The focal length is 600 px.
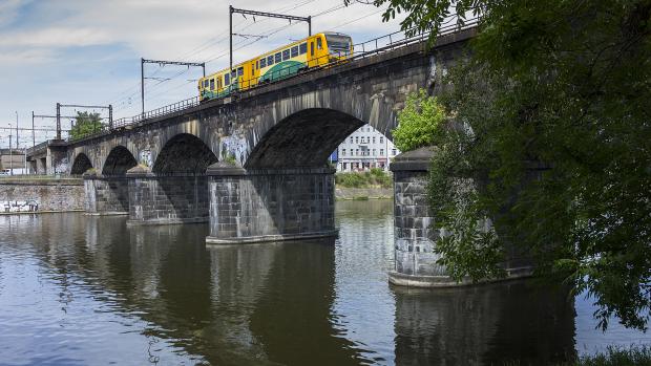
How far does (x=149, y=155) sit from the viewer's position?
163 ft

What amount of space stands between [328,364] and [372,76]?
45.1 feet

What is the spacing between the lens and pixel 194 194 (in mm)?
51344

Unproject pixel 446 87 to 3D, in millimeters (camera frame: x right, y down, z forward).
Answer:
(4228, -3331, 21062)

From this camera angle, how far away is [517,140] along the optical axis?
323 inches

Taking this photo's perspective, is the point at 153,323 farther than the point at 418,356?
Yes

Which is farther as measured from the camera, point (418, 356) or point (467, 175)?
point (467, 175)

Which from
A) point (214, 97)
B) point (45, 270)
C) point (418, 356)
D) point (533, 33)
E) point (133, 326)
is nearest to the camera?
point (533, 33)

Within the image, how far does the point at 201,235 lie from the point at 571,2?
37113mm

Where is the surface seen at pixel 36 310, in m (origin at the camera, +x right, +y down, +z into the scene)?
(-9.61, 4.26, 20.08)

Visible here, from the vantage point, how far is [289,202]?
36531 mm

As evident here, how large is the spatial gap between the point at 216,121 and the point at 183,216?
1550 centimetres

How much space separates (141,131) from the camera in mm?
51156

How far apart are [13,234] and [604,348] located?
4192 centimetres

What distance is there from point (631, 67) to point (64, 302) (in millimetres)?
19936

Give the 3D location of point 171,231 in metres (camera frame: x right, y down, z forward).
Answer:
(-11.55, 3.63, 45.34)

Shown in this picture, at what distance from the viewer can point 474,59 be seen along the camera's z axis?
8.02m

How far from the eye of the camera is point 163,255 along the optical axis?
3284 cm

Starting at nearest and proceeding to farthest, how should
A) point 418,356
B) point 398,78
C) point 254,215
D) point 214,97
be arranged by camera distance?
point 418,356 < point 398,78 < point 254,215 < point 214,97

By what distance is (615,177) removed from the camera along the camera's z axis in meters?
7.48

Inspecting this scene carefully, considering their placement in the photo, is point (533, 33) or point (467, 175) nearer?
point (533, 33)

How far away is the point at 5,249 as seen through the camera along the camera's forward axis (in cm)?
3600

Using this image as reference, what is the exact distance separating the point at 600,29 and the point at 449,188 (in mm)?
12878
